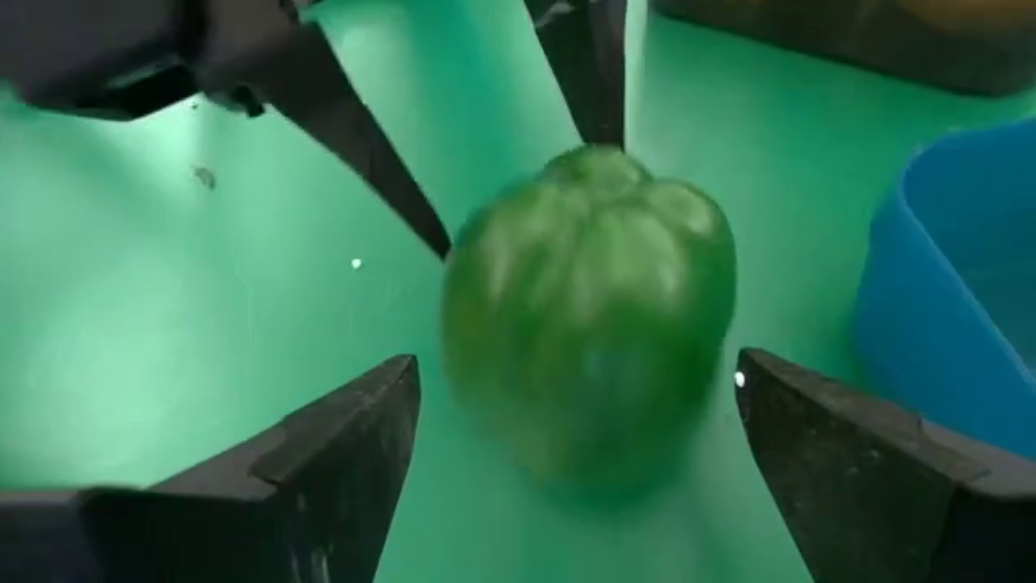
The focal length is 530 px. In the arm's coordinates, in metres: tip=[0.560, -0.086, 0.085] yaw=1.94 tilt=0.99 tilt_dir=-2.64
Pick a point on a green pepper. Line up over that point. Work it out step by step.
Green pepper: at (588, 292)
Where the gripper would land: (576, 411)
Gap right in the image ≈ 0.005 m
Gap up in the image ≈ 0.019 m
Image right, in the arm's axes = (cos(yaw), sin(yaw)) = (cos(1.94), sin(1.94)) = (-0.361, 0.933)
Image up, in the arm's axes = (-sin(yaw), cos(yaw)) = (-0.933, -0.361)
Move = gap right * image right + gap up * image up = 0.005 * (-0.361, 0.933) + 0.019 * (-0.933, -0.361) = (-0.020, -0.002) m
Goal = tip + move = (0.560, -0.086) + (-0.020, -0.002) = (0.540, -0.088) m
Distance to move = sqrt((-0.020)^2 + (-0.002)^2) = 0.02010 m
Already lined up (within 0.02 m)? 0.02010 >= 0.02, so no
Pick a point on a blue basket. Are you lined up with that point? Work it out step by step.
Blue basket: at (944, 326)
Where the gripper would land: (576, 411)
Gap right in the image ≈ 0.087 m
Gap up in the image ≈ 0.016 m
Image right, in the arm's axes = (cos(yaw), sin(yaw)) = (cos(1.94), sin(1.94)) = (-0.361, 0.933)
Image up, in the arm's axes = (-sin(yaw), cos(yaw)) = (-0.933, -0.361)
Move = gap right * image right + gap up * image up = 0.087 * (-0.361, 0.933) + 0.016 * (-0.933, -0.361) = (-0.046, 0.075) m
Goal = tip + move = (0.560, -0.086) + (-0.046, 0.075) = (0.514, -0.011) m
Distance to move = sqrt((-0.046)^2 + 0.075^2) = 0.088 m
Lined up (within 0.02 m)? 0.088 >= 0.02, so no
